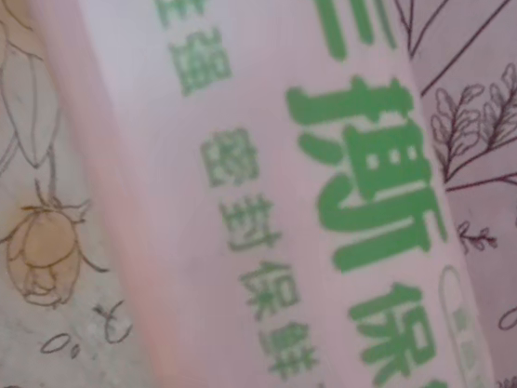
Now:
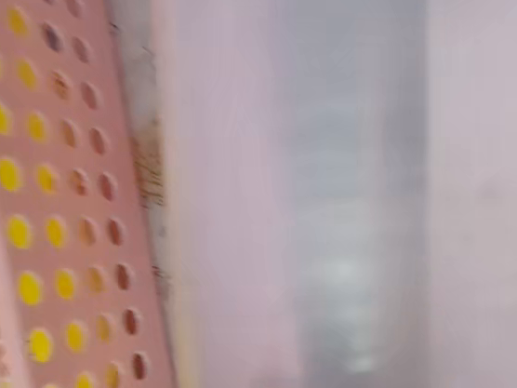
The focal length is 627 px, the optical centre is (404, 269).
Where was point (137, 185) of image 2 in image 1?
out of view
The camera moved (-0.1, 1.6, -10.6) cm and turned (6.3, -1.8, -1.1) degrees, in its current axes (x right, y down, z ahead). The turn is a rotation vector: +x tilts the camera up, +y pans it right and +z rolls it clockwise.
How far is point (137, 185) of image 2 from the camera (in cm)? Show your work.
In image 1: out of view, so can't triangulate
Estimated depth ~ 23.5 cm
